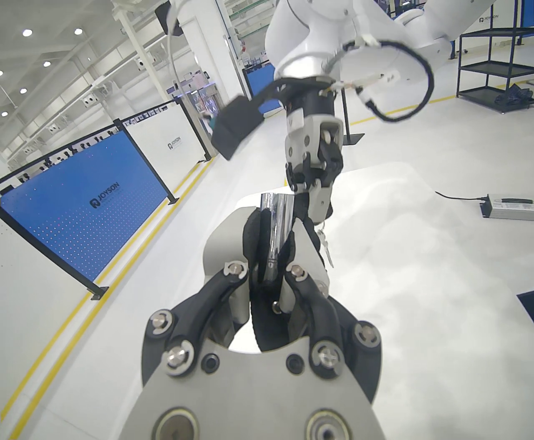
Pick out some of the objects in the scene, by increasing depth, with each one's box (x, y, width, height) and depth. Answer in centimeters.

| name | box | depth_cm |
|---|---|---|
| blue partition panel | [0, 132, 166, 148] | 180.5 |
| white partition panel | [127, 105, 77, 86] | 298.1 |
| blue partition panel | [247, 63, 33, 51] | 452.4 |

